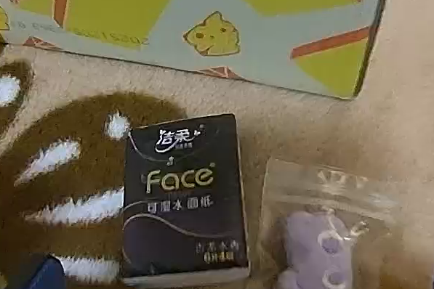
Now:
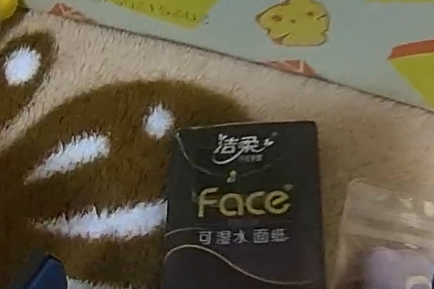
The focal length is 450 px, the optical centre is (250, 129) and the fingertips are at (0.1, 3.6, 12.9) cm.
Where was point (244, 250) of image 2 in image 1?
[181, 214]
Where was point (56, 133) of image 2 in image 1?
[37, 142]
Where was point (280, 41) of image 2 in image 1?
[206, 53]
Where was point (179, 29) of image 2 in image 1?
[128, 50]
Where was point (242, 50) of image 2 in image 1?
[179, 63]
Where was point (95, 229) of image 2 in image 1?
[73, 215]
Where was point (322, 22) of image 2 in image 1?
[233, 36]
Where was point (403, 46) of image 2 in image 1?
[300, 47]
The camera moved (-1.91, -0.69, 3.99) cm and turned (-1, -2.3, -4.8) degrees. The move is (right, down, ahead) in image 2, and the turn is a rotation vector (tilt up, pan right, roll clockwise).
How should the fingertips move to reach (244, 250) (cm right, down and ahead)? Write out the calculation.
Same point in image 1: (181, 214)
Lens distortion: small
With the camera's turn undone = (181, 214) rotated by (1, 2.3, 4.8) degrees = (193, 200)
Shift in x = 193 - 244 = -51 px
Pixels from centre = 193 - 250 = -57 px
Depth = (focal length * move right - pixels from centre * move ahead) / shift = (450 * (-1.91) - (-57) * 3.99) / (-51) = (-859.5 - (-227.43)) / (-51) = -632.07 / (-51) = 12.4 cm
Right of the camera = (x - centre x) * depth / focal length = (244 - 250) * 12.4 / 450 = -0.2 cm
Down from the camera = (y - centre y) * depth / focal length = (250 - 129) * 12.4 / 450 = 3.3 cm
Offset = (right, down, depth) - fingertips = (-0.2, 3.3, 12.4) - (0.1, 3.6, 12.9) = (-0.3, -0.3, -0.5) cm
Between the fingers? yes
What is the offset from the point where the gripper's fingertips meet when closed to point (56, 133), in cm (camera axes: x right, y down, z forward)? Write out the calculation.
Same point in image 1: (37, 142)
Lens distortion: significant, but it mostly cancels in the depth
With the camera's turn undone = (37, 142) rotated by (1, 2.3, 4.8) degrees = (59, 117)
Shift in y = 117 - 133 = -16 px
Pixels from centre = 117 - 129 = -12 px
Depth = (focal length * move down - pixels from centre * move ahead) / shift = (450 * (-0.69) - (-12) * 3.99) / (-16) = (-310.5 - (-47.88)) / (-16) = -262.62 / (-16) = 16.4 cm
Right of the camera ~ -7.6 cm
Down from the camera ~ 0.1 cm
Offset = (right, down, depth) - fingertips = (-7.6, 0.1, 16.4) - (0.1, 3.6, 12.9) = (-7.7, -3.5, 3.5) cm
Between the fingers? no
